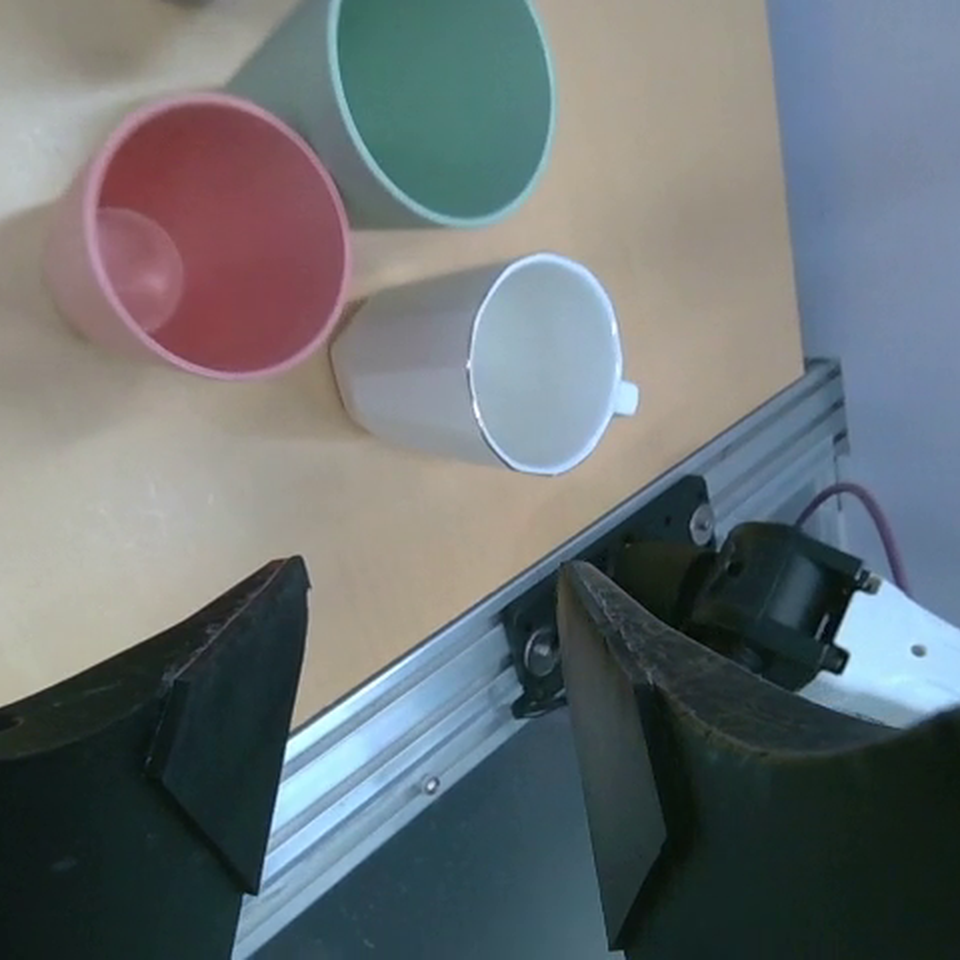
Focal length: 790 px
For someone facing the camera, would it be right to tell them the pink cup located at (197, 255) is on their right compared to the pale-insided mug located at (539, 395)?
Yes

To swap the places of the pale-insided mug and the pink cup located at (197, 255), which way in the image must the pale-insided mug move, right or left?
Left

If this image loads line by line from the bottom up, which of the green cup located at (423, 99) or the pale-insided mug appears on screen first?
The pale-insided mug

